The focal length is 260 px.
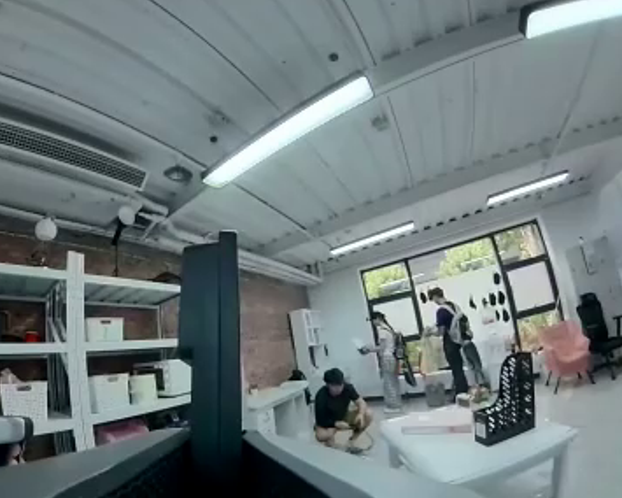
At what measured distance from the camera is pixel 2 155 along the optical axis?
93.8 cm

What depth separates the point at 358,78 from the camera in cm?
139.1

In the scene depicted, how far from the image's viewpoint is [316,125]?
1.620 meters

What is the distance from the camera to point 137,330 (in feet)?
6.432

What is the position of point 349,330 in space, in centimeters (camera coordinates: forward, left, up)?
(540.0, -83.6, -162.6)

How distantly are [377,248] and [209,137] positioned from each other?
13.896 ft

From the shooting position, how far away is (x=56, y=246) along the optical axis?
1529 mm

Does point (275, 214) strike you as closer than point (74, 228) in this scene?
No

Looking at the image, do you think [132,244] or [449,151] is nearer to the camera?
[132,244]

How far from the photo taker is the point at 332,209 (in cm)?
365.1

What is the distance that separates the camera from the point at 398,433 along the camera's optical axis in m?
1.138

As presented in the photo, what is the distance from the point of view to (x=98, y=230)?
180.8 cm

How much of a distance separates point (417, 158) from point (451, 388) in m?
3.535

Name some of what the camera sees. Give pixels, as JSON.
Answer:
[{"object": "handset", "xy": [207, 391]}]

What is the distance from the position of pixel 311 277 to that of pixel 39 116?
4501 millimetres

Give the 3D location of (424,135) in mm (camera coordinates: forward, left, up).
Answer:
(2602, -1120, 1085)

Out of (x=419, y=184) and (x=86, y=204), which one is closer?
(x=86, y=204)

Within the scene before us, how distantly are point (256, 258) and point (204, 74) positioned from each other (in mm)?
2391
